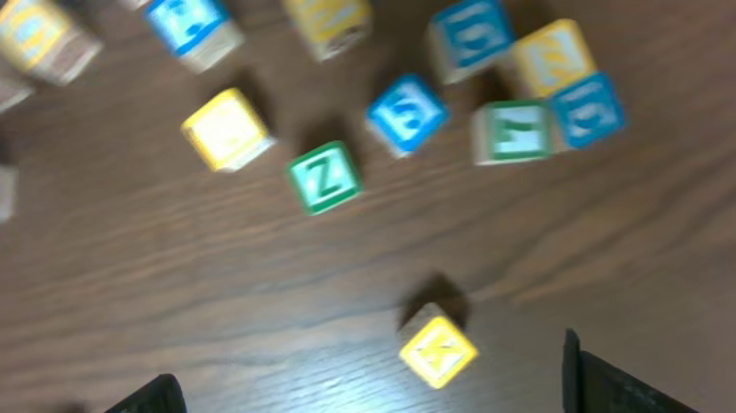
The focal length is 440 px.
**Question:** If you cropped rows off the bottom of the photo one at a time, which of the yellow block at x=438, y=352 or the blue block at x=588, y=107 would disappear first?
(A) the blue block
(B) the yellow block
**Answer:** B

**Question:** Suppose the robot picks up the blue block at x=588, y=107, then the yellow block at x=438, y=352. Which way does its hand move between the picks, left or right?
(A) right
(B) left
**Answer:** B

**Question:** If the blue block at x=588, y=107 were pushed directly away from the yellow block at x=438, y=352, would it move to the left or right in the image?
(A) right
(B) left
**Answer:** A

